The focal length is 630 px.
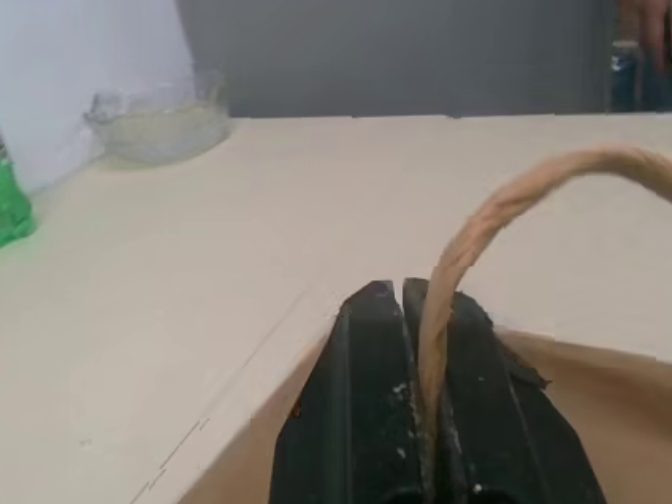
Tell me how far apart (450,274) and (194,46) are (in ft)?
2.780

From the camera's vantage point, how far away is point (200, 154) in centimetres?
70.1

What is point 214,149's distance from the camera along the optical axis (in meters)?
0.709

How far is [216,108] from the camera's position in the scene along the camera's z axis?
2.270 ft

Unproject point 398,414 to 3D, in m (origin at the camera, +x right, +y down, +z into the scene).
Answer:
(0.006, 0.017, 0.063)

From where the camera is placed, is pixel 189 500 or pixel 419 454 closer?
pixel 419 454

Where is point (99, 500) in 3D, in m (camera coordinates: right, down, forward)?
(-0.107, 0.113, 0.285)

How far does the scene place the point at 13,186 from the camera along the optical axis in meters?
0.567

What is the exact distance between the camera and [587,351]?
298 millimetres

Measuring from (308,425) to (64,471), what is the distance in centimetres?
28.5

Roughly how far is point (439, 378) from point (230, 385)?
0.287 metres

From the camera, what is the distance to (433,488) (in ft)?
0.202

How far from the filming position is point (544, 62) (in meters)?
0.818

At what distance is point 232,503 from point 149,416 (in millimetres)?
84

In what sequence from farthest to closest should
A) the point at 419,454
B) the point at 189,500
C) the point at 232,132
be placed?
the point at 232,132 > the point at 189,500 > the point at 419,454

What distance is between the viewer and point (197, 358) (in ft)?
1.209

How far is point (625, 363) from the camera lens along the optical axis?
283 mm

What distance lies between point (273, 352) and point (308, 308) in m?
0.044

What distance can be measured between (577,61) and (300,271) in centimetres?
59.7

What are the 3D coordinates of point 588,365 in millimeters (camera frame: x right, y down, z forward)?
(116, 52, 285)

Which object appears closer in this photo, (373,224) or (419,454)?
(419,454)

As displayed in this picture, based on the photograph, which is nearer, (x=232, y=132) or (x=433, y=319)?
(x=433, y=319)

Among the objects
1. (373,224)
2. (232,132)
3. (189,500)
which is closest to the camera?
(189,500)
